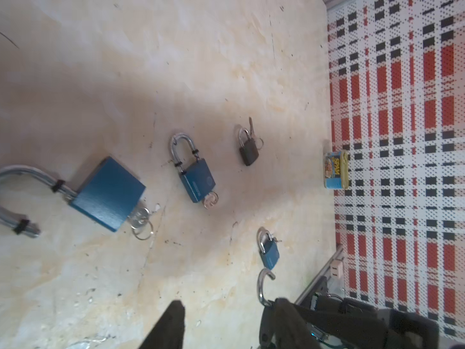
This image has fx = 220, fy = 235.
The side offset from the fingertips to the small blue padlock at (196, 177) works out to 3 cm to the left.
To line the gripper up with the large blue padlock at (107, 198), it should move 9 cm to the left and 1 cm up.
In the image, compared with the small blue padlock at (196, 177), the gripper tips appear lower.
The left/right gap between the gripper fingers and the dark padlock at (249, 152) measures 3 cm to the right.
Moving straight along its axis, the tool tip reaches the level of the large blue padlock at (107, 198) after 9 cm.
